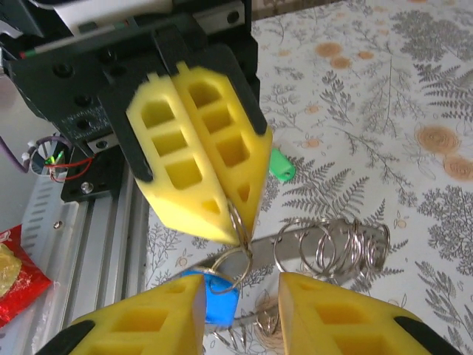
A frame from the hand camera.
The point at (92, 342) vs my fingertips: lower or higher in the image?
In the image, the point at (92, 342) appears lower than the fingertips.
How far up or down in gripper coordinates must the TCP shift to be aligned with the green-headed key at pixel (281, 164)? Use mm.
Move the gripper 49 millimeters down.
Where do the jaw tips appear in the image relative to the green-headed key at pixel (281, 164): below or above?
In the image, the jaw tips are below the green-headed key at pixel (281, 164).
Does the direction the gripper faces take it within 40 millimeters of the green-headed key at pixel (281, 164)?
No
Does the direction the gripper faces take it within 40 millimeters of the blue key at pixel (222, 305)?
Yes
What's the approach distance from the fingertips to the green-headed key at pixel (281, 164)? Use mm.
222 millimeters ahead.
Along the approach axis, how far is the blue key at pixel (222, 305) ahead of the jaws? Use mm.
Around 11 millimeters to go.
